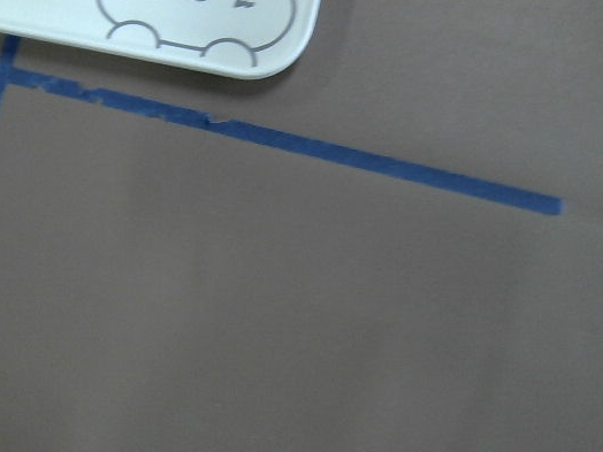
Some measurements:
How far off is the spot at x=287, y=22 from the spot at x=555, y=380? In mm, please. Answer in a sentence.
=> The real-world distance between the spot at x=555, y=380 and the spot at x=287, y=22 is approximately 243mm.
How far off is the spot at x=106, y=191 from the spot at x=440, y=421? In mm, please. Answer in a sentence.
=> The real-world distance between the spot at x=440, y=421 and the spot at x=106, y=191 is approximately 224mm.
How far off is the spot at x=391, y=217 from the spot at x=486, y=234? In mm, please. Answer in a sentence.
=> The real-world distance between the spot at x=486, y=234 and the spot at x=391, y=217 is approximately 51mm.
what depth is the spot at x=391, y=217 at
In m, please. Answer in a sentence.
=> Along the camera's viewing axis, the spot at x=391, y=217 is 0.295m out.
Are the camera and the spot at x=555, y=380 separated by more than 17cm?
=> yes
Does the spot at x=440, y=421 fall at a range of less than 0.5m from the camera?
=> yes
